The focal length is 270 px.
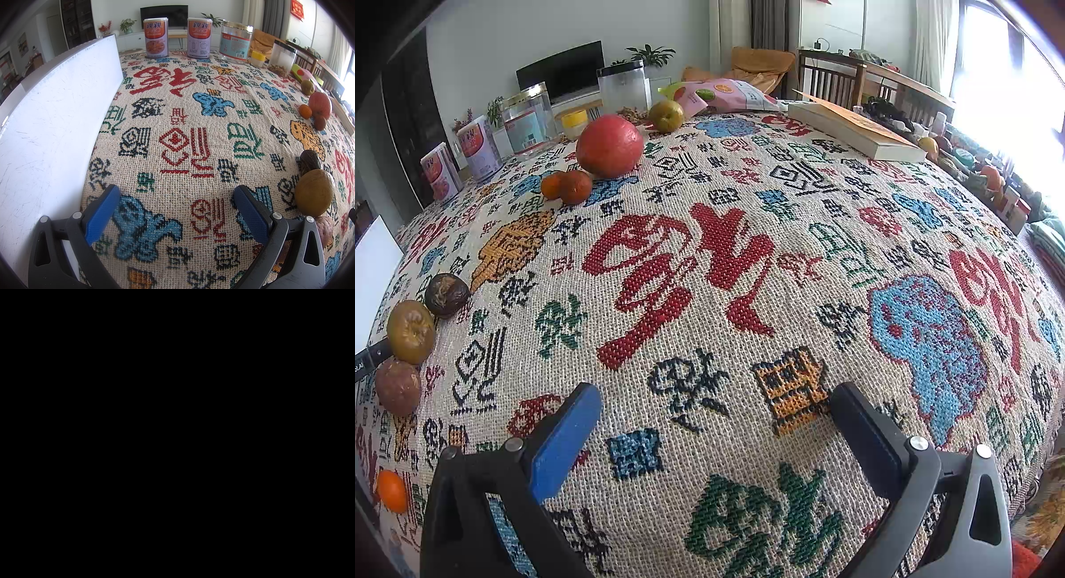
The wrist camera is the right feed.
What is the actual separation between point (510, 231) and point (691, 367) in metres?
0.225

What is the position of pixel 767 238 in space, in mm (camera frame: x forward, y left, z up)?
(170, -35, 43)

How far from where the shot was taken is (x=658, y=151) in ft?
0.892

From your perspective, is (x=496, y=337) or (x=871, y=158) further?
(x=871, y=158)

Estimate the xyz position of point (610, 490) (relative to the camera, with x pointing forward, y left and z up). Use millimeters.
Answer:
(87, 42, -75)

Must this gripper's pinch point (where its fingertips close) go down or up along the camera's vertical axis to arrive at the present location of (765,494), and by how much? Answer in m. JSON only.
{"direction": "down", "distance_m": 0.036}

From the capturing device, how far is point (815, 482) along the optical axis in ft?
0.285

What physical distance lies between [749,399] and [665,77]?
287.3 cm

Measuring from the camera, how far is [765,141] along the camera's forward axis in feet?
0.929

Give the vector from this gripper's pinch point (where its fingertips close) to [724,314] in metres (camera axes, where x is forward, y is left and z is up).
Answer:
(0.008, -0.004, 0.032)

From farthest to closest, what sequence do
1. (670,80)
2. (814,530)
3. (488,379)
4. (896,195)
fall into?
(670,80) → (896,195) → (488,379) → (814,530)

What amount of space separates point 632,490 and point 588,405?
0.038m

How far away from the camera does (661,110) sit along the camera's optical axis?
0.290 metres

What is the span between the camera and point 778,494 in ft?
0.280

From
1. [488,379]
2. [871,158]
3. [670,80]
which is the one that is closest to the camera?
[488,379]

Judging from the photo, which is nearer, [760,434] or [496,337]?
[760,434]

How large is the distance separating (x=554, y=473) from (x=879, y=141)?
41.2cm

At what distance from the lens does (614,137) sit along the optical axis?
19.8cm

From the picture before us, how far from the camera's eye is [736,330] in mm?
131

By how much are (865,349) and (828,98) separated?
7.121 feet

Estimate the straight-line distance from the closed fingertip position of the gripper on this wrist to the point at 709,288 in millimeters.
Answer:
50

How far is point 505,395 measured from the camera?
109 mm

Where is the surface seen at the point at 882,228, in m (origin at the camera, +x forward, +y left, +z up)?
(0.181, -0.133, 0.062)

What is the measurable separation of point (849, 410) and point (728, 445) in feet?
0.160

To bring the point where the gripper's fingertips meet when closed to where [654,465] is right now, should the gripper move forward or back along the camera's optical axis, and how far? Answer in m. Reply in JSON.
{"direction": "back", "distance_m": 0.035}

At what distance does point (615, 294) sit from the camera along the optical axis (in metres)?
0.147

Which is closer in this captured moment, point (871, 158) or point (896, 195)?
point (896, 195)
